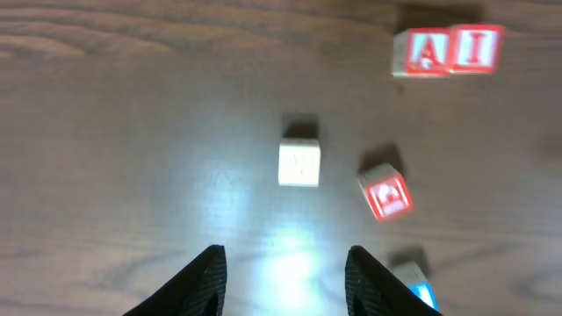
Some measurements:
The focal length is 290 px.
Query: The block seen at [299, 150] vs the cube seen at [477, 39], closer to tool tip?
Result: The block
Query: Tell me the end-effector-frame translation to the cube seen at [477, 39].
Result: Right by 0.130 m / up by 0.060 m / forward by 0.134 m
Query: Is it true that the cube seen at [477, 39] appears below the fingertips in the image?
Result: No
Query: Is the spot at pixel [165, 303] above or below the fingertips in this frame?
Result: Below
